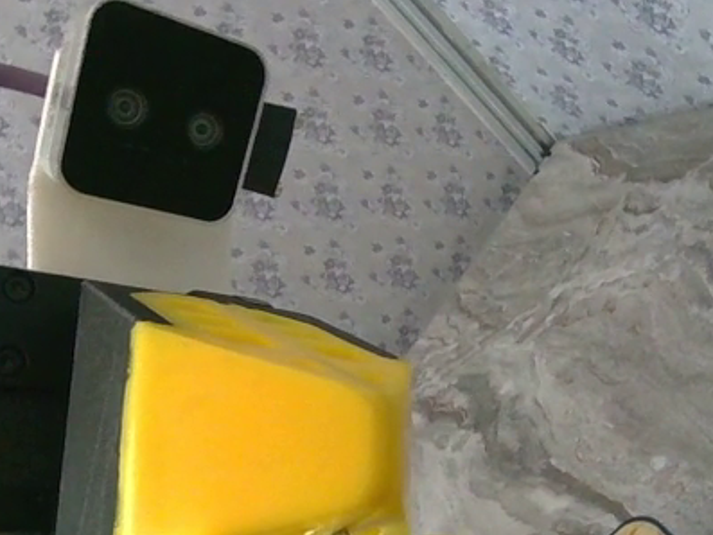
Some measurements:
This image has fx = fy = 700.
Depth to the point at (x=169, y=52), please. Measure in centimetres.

~15.1 centimetres.

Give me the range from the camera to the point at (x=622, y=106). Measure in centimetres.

~78.8 centimetres.

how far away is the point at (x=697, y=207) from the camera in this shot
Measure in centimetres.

~59.4 centimetres.

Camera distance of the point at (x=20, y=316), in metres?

~0.136 metres.

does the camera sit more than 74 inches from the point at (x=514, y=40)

Nope.

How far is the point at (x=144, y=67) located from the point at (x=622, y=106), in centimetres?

~73.3 centimetres.

